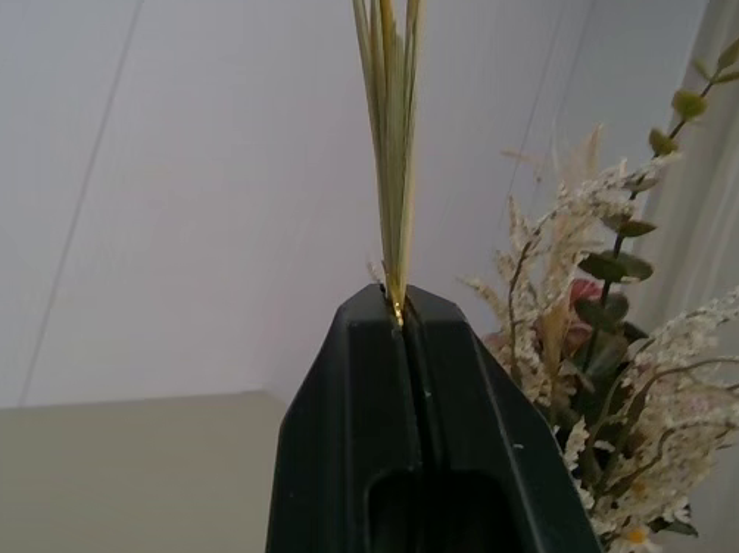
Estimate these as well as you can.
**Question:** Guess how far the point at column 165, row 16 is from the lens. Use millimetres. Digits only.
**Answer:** 595

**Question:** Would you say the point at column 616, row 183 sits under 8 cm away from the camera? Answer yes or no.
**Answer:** No

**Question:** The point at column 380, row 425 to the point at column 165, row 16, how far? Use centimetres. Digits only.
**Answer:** 64.4

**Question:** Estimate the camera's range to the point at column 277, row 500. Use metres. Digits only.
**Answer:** 0.061

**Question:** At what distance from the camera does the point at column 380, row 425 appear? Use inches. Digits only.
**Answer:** 2.5

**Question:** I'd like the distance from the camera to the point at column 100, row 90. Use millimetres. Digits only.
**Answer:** 564

